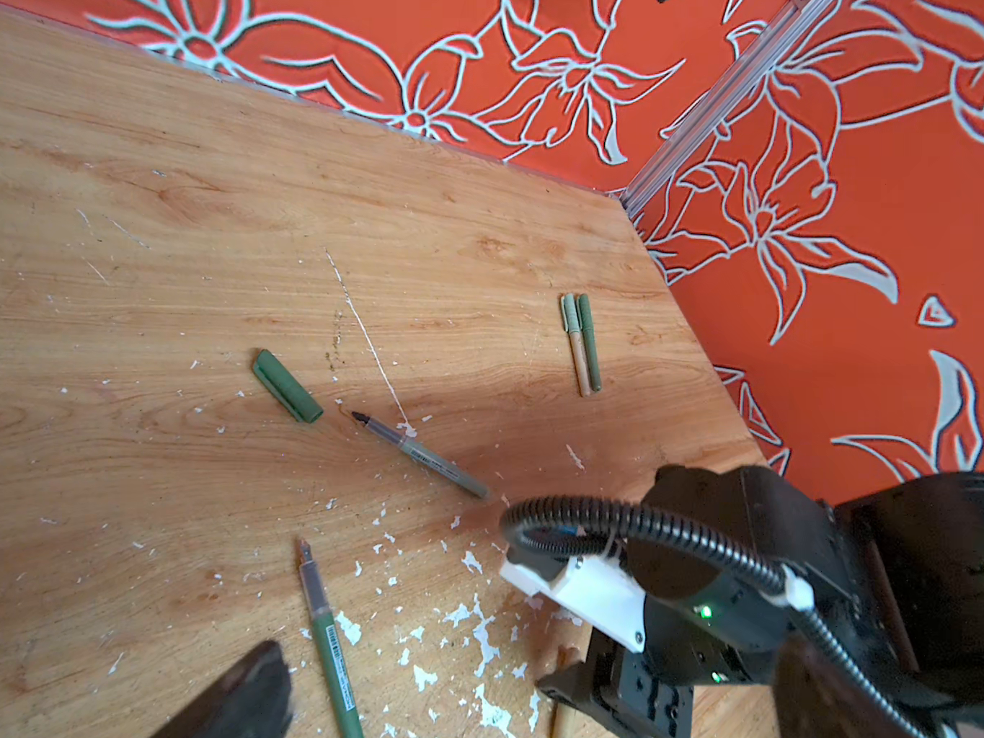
Query: In this image, how far are the gripper's fingertips from the green pen cap located at x=269, y=370? Reply in plain English.
Result: Around 30.4 cm, I'd say.
Query: right of the claw: the dark green pen located at x=321, y=618? Reply YES or NO.
Result: NO
Query: How far does the dark green pen located at x=321, y=618 lie from the point of view of this shot? Reply in plain English.
Result: I'd estimate 28.1 cm.
